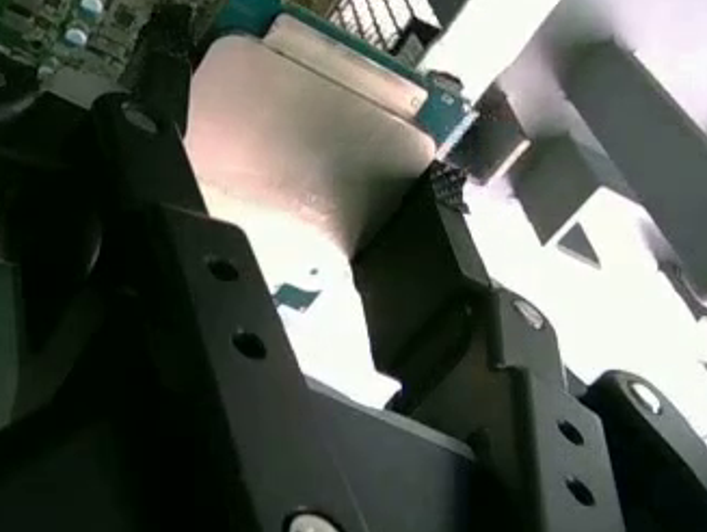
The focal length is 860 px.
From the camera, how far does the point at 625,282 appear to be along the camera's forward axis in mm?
469

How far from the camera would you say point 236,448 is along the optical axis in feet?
0.22

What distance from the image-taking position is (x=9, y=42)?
0.32m

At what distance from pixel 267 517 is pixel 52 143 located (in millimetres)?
58

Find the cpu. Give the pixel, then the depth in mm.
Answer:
[299, 139], 140 mm

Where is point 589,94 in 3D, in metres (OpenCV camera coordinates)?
(0.097, -0.072, 0.370)

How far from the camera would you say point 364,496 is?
0.08 meters

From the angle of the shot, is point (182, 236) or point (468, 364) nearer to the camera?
point (182, 236)

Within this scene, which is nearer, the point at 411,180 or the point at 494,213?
the point at 411,180

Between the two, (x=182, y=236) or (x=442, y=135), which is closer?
(x=182, y=236)

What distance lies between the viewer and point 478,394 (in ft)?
0.35

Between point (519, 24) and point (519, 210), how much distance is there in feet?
0.84

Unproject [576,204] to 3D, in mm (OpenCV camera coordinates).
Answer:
(92, -27, 377)

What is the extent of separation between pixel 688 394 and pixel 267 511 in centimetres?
50.7

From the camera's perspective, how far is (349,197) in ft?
0.48

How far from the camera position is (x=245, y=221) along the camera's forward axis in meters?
0.14

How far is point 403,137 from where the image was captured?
5.64 inches
